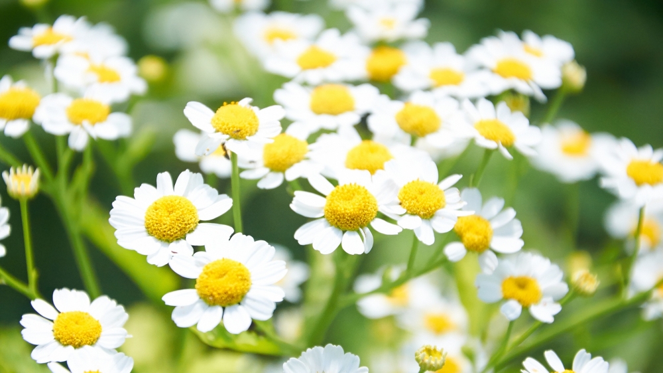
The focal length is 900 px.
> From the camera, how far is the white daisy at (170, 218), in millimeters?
I'd estimate 144 mm.
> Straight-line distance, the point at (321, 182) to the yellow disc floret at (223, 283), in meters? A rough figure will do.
Approximately 0.03 m.
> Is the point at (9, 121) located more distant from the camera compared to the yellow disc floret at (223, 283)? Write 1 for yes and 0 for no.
1
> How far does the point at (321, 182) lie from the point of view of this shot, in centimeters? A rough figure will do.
Depth: 15 cm.
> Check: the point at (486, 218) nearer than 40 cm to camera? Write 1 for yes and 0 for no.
1
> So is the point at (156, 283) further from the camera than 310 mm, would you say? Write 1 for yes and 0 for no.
0
